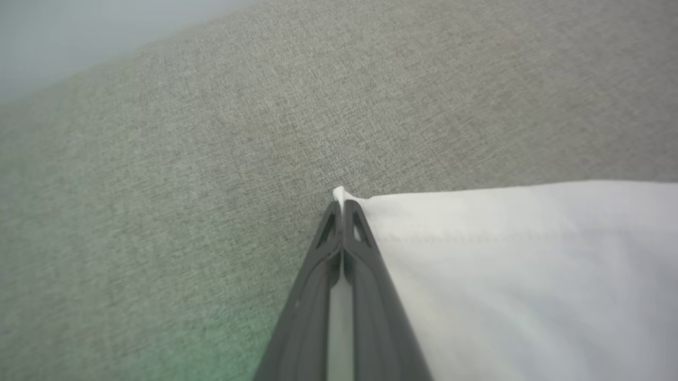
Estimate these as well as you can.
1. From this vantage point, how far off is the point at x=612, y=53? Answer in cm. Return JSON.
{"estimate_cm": 11.6}
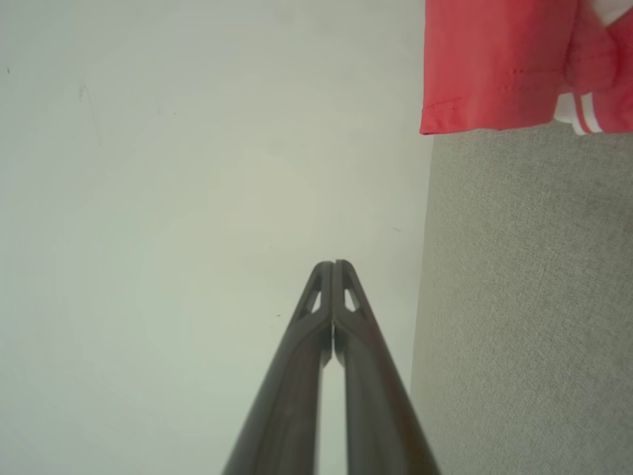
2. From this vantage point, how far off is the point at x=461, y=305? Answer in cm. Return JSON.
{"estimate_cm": 30.7}
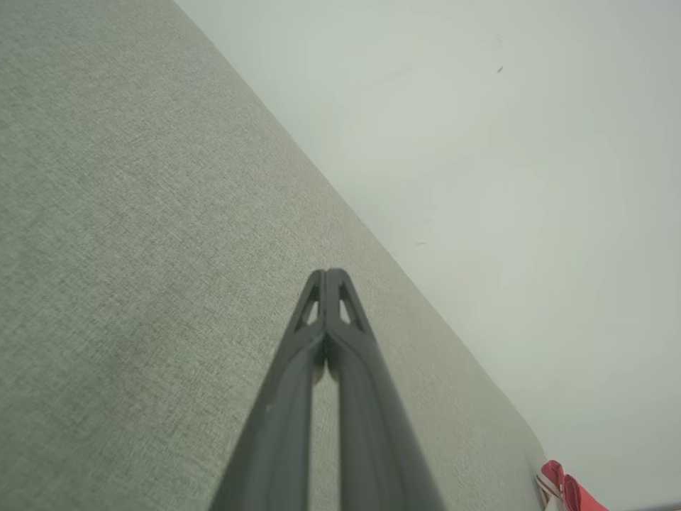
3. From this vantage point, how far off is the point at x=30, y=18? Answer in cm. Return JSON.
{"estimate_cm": 19.4}
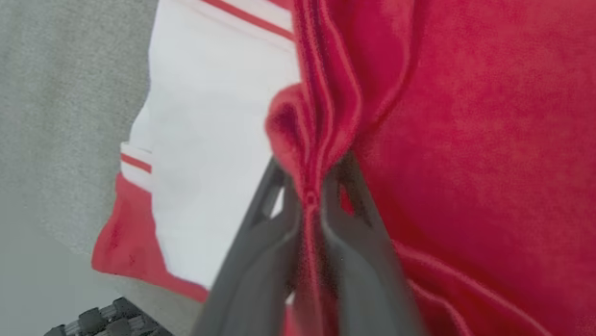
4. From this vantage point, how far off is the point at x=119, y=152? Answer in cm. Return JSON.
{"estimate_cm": 24.9}
